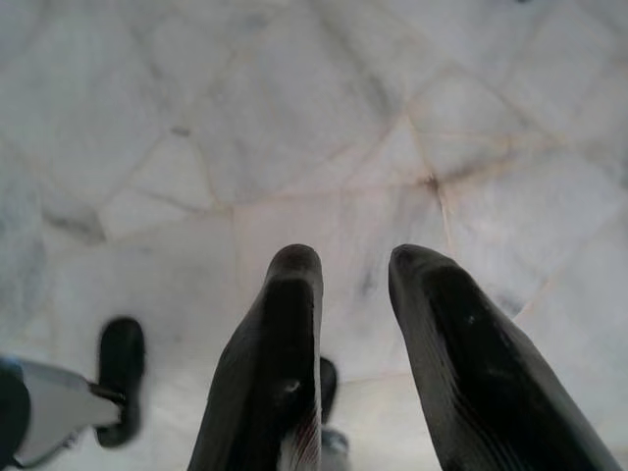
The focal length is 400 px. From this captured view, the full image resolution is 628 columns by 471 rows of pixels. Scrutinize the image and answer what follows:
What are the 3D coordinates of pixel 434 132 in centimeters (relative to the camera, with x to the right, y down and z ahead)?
(21.4, -17.8, 72.2)

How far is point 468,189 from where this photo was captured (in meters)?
0.706

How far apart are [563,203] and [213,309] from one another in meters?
0.641

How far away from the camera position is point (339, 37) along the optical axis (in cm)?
75.3

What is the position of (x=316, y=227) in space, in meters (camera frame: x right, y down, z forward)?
(0.000, -0.007, 0.689)

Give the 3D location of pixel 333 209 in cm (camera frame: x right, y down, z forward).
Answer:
(2.9, -3.7, 69.4)

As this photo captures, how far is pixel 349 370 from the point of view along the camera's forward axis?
2.139 feet

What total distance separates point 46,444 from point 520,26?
1023mm

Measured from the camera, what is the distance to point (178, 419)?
0.640 metres

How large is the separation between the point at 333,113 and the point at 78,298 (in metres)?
0.543

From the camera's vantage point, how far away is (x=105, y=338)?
0.635 m

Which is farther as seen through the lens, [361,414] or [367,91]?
[367,91]

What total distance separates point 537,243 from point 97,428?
0.769m

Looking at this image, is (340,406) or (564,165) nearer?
(340,406)

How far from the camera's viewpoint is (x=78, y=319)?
66.1 cm

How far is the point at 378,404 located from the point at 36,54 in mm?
930

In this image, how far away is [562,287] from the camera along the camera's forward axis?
0.686 m

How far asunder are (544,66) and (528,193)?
0.288m

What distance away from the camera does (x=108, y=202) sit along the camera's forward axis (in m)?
0.690

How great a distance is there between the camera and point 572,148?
738 mm
